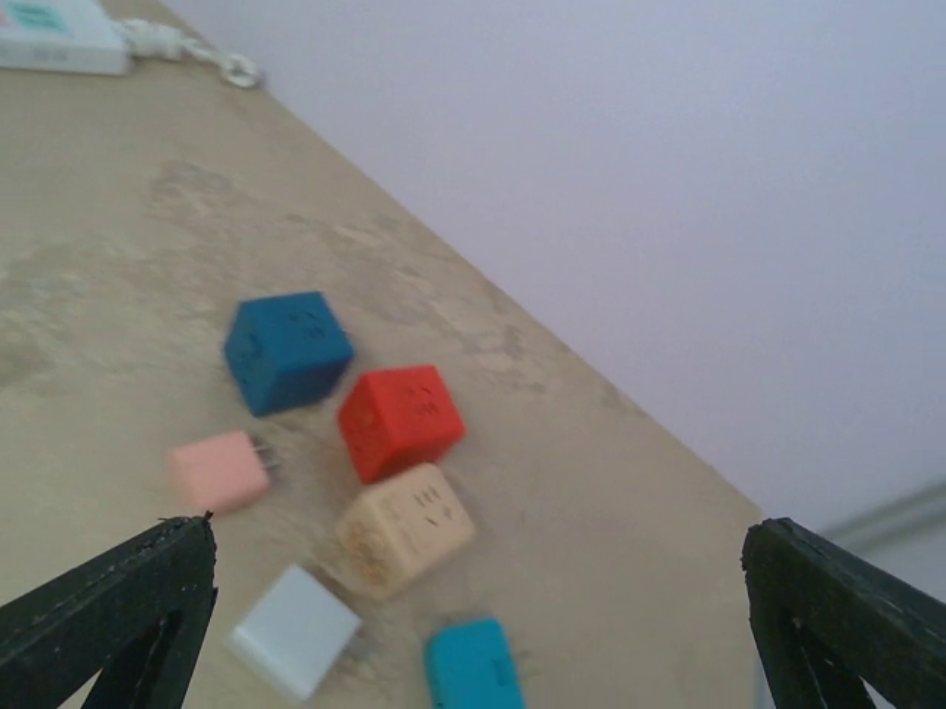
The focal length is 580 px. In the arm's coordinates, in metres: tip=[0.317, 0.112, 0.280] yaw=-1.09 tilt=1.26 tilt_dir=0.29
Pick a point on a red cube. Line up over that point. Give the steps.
Red cube: at (399, 421)
Spot straight below the gripper: below the image
Gap right in the image ~ 0.061 m
Gap up in the image ~ 0.182 m
Image right, in the arm's axes = (cos(yaw), sin(yaw)) = (cos(-1.09), sin(-1.09)) = (0.462, -0.887)
Image up, in the arm's axes = (-sin(yaw), cos(yaw)) = (0.887, 0.462)
Move = gap right * image right + gap up * image up = 0.061 * (0.462, -0.887) + 0.182 * (0.887, 0.462) = (0.190, 0.030) m
Target = tip + move = (0.317, 0.112) + (0.190, 0.030) = (0.507, 0.142) m
Distance to move = sqrt(0.190**2 + 0.030**2) = 0.192 m
Already lined up (within 0.02 m)? 0.192 >= 0.02, so no
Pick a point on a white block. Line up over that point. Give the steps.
White block: at (293, 631)
Spot straight below the gripper: below the image
Gap right in the image ~ 0.029 m
Gap up in the image ~ 0.056 m
Image right, in the arm's axes = (cos(yaw), sin(yaw)) = (cos(-1.09), sin(-1.09)) = (0.462, -0.887)
Image up, in the arm's axes = (-sin(yaw), cos(yaw)) = (0.887, 0.462)
Move = gap right * image right + gap up * image up = 0.029 * (0.462, -0.887) + 0.056 * (0.887, 0.462) = (0.063, 0.000) m
Target = tip + move = (0.317, 0.112) + (0.063, 0.000) = (0.380, 0.112) m
Distance to move = sqrt(0.063**2 + 0.000**2) = 0.063 m
Already lined up (within 0.02 m)? 0.063 >= 0.02, so no
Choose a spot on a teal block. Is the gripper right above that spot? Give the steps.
Teal block: at (473, 665)
Spot straight below the gripper: below the image
Gap right in the image ~ 0.144 m
Gap up in the image ~ 0.059 m
Image right, in the arm's axes = (cos(yaw), sin(yaw)) = (cos(-1.09), sin(-1.09)) = (0.462, -0.887)
Image up, in the arm's axes = (-sin(yaw), cos(yaw)) = (0.887, 0.462)
Move = gap right * image right + gap up * image up = 0.144 * (0.462, -0.887) + 0.059 * (0.887, 0.462) = (0.119, -0.100) m
Target = tip + move = (0.317, 0.112) + (0.119, -0.100) = (0.436, 0.012) m
Distance to move = sqrt(0.119**2 + (-0.100)**2) = 0.155 m
Lined up (within 0.02 m)? 0.155 >= 0.02, so no
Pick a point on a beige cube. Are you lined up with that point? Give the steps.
Beige cube: at (402, 529)
Spot straight below the gripper: below the image
Gap right in the image ~ 0.072 m
Gap up in the image ~ 0.111 m
Image right, in the arm's axes = (cos(yaw), sin(yaw)) = (cos(-1.09), sin(-1.09)) = (0.462, -0.887)
Image up, in the arm's axes = (-sin(yaw), cos(yaw)) = (0.887, 0.462)
Move = gap right * image right + gap up * image up = 0.072 * (0.462, -0.887) + 0.111 * (0.887, 0.462) = (0.132, -0.013) m
Target = tip + move = (0.317, 0.112) + (0.132, -0.013) = (0.449, 0.099) m
Distance to move = sqrt(0.132**2 + (-0.013)**2) = 0.133 m
Lined up (within 0.02 m)? 0.133 >= 0.02, so no
